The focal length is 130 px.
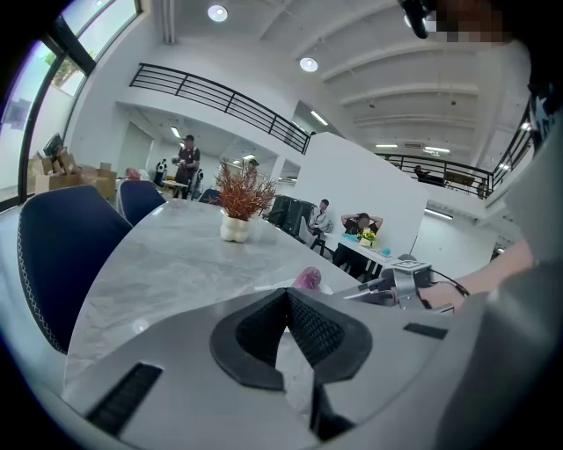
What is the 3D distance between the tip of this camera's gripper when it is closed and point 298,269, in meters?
0.297

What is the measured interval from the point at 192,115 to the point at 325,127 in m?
5.533

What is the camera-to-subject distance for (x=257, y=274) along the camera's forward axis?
0.298m

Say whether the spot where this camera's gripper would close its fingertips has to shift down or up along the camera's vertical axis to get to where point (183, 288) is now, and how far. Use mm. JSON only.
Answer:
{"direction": "down", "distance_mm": 53}

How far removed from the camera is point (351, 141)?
17.888ft

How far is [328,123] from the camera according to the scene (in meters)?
4.706

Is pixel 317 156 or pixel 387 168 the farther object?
pixel 317 156

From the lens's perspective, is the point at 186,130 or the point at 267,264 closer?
the point at 267,264

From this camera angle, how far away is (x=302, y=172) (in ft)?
14.466

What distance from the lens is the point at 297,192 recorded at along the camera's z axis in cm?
446.0

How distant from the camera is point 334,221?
3204 mm

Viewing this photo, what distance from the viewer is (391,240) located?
7.064 ft

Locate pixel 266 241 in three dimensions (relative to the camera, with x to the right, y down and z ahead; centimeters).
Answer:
(-7.1, 7.2, 54.4)

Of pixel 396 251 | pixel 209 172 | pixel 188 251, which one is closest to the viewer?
pixel 188 251

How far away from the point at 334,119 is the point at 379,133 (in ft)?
9.076

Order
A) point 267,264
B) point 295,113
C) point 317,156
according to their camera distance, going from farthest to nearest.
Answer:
point 295,113, point 317,156, point 267,264

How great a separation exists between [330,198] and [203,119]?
3923mm

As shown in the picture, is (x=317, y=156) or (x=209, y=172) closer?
(x=317, y=156)

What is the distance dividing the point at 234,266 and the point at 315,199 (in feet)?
12.307

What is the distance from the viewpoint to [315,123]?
17.523 feet

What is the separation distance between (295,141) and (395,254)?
477.1 centimetres

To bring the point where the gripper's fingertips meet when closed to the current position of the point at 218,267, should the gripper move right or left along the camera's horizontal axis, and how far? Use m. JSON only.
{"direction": "left", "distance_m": 0.151}

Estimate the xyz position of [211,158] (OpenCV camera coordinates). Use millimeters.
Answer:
(-3952, -3607, 6395)

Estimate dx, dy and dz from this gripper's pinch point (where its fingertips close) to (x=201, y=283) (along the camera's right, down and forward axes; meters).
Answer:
(-0.154, 0.054, 0.096)

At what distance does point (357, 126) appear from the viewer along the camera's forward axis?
17.479ft

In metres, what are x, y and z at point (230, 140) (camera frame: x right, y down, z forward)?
(-1.806, -2.847, 3.906)

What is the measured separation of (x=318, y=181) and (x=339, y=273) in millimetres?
3735
